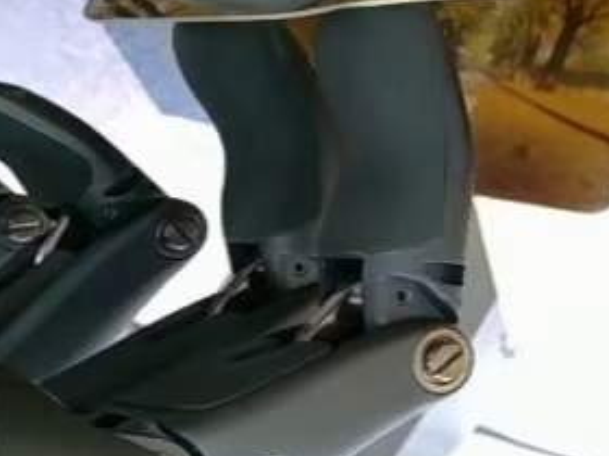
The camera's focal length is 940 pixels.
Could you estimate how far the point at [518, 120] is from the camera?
Close to 6.3in.
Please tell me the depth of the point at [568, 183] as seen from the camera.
Its depth is about 6.0in.
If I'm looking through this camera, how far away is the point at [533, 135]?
Estimated at 6.2in.
